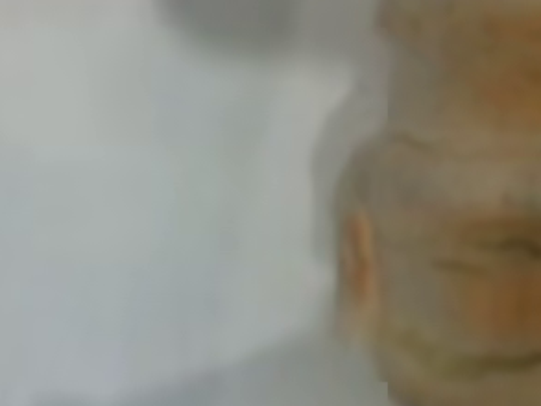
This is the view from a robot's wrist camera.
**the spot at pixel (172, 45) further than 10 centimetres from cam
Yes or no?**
yes

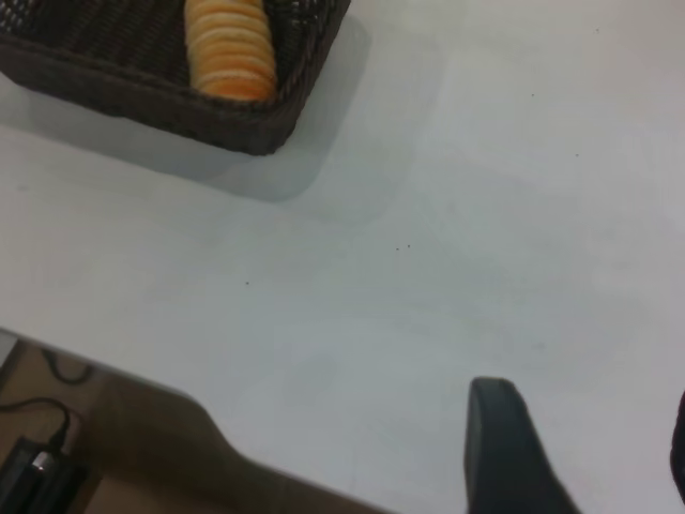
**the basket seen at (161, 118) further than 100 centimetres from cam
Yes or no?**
no

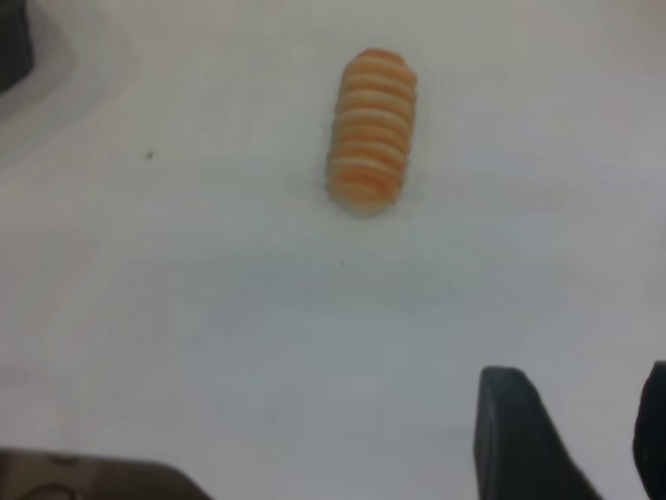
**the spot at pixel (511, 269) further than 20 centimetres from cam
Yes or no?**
yes

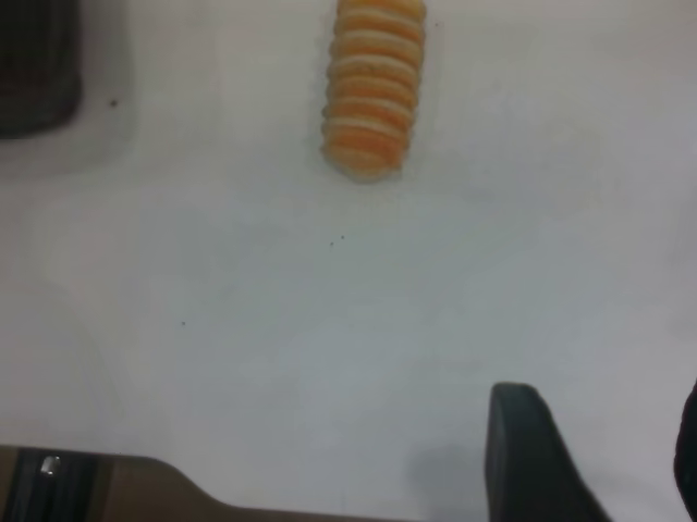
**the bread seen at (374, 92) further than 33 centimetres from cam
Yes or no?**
yes

